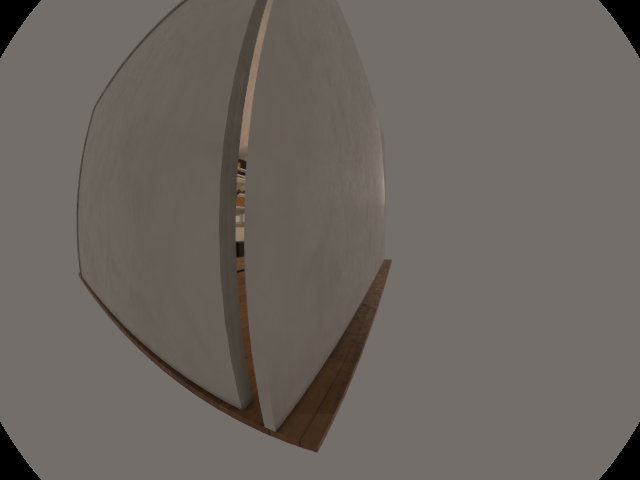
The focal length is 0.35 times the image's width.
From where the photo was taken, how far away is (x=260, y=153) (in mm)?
532

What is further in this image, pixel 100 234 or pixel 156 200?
pixel 100 234

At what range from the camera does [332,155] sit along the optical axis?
107.6 cm

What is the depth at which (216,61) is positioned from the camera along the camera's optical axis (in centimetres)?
63.3

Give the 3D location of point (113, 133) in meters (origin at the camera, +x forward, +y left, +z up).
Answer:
(1.117, 1.721, 0.887)

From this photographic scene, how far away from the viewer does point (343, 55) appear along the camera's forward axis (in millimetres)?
1264

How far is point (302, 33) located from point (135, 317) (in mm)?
1793

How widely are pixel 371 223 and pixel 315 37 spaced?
2.000 metres

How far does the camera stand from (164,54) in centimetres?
82.6

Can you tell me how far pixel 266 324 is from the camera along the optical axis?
58.6cm

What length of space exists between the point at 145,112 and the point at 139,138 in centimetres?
16.9

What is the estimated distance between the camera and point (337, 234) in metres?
1.207

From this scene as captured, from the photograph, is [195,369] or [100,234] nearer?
[195,369]

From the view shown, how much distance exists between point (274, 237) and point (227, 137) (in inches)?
14.63

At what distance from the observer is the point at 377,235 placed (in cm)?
316.8

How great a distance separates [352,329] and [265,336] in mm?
1099

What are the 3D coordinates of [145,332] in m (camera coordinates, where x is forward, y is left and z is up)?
(0.961, 1.049, -0.556)

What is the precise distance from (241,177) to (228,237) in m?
5.148

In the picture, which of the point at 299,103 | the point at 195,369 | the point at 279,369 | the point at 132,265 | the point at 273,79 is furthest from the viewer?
the point at 132,265

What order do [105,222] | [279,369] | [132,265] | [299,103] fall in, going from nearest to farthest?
[279,369] → [299,103] → [132,265] → [105,222]

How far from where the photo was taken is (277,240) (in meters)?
0.634

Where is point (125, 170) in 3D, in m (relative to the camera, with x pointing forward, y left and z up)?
(0.951, 1.204, 0.430)
